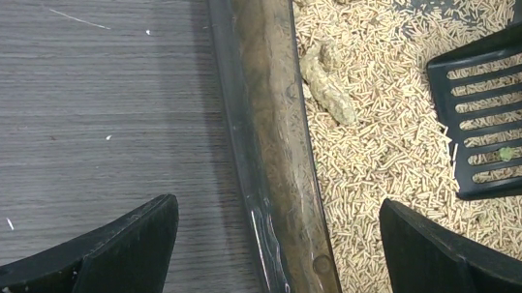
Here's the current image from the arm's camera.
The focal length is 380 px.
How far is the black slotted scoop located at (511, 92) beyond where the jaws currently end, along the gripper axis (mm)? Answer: around 114 mm
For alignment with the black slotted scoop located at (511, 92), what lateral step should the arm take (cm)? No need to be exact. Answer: right 15 cm
